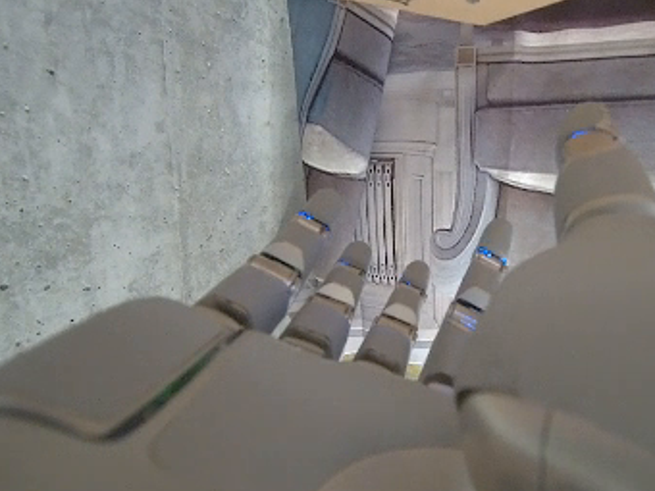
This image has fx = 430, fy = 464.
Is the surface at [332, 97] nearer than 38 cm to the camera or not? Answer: No.
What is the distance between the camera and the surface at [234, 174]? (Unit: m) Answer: Roughly 0.629 m.
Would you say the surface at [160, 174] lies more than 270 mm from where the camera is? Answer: Yes.
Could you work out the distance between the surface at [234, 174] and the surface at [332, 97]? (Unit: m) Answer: Roughly 0.162 m.
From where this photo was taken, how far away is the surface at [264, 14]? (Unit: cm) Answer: Roughly 63.0 cm.
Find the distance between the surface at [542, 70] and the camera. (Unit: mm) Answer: Roughly 521 mm.
